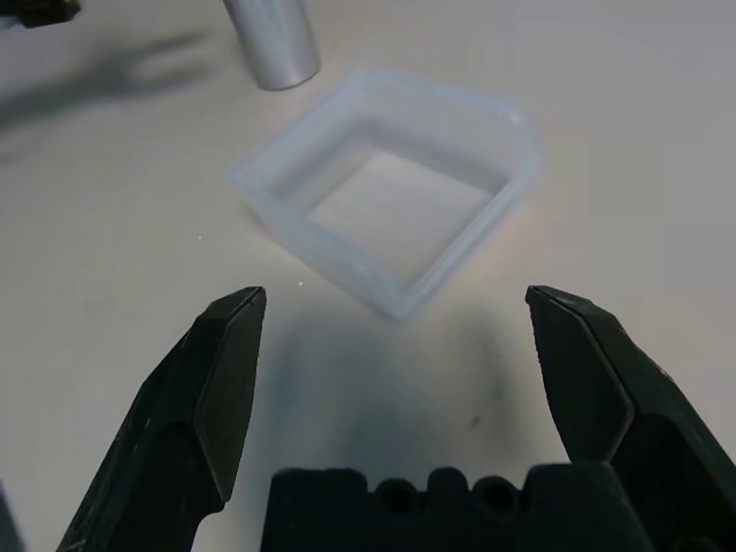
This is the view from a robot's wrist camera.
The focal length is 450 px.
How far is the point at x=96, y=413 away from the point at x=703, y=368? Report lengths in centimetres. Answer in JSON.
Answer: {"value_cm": 25.2}
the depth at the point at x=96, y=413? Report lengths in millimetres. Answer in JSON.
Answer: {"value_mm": 209}
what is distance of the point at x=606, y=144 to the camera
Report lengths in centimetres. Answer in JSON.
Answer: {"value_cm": 24.3}
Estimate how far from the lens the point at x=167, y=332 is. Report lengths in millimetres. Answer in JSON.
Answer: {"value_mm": 230}
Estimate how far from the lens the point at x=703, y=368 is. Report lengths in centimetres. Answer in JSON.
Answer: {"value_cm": 16.1}
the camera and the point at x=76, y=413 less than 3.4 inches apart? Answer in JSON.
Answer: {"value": false}
